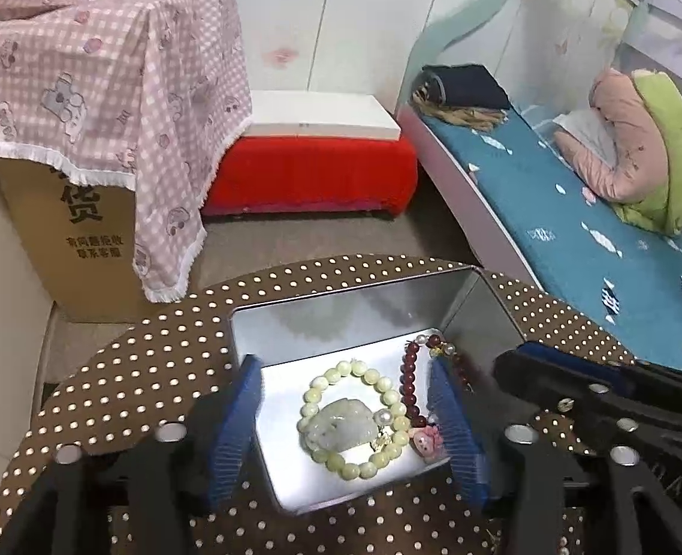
Of the spot at pixel 577,8 and the spot at pixel 259,305, which is a longer way from the camera?
A: the spot at pixel 577,8
B: the spot at pixel 259,305
A: the spot at pixel 577,8
farther from camera: the spot at pixel 516,113 or the spot at pixel 275,270?
A: the spot at pixel 275,270
B: the spot at pixel 516,113
B: the spot at pixel 516,113
Estimate depth: the spot at pixel 534,186.
A: 73.3 centimetres
B: 51.3 centimetres
C: 104.8 centimetres
C: 104.8 centimetres
Is the camera more than 180 centimetres away from the spot at pixel 516,4?
A: Yes
B: No
B: No
depth from camera for the spot at pixel 400,193
A: 135.4 centimetres
B: 67.2 centimetres
C: 47.3 centimetres
D: 95.4 centimetres
A: 135.4 centimetres
Length of the straight line joining the spot at pixel 516,4 and the spot at pixel 534,186?
A: 138.6 centimetres
B: 85.1 centimetres
C: 225.7 centimetres
D: 367.4 centimetres
B: 85.1 centimetres
